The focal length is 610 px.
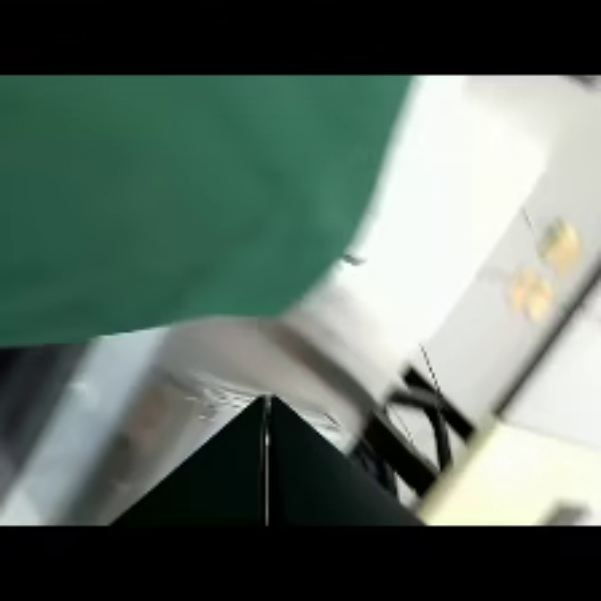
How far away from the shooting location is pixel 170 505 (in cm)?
12.7

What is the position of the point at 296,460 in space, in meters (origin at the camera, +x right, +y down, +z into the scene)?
(0.009, 0.031, 0.150)

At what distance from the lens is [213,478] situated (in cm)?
13.8

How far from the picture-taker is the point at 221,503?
128 millimetres

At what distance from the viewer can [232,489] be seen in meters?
0.134

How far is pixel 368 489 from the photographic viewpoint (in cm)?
13.5

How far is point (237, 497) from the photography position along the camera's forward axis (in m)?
0.130

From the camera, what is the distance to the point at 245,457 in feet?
0.495

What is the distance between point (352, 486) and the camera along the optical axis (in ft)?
0.445

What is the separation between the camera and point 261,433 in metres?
0.167
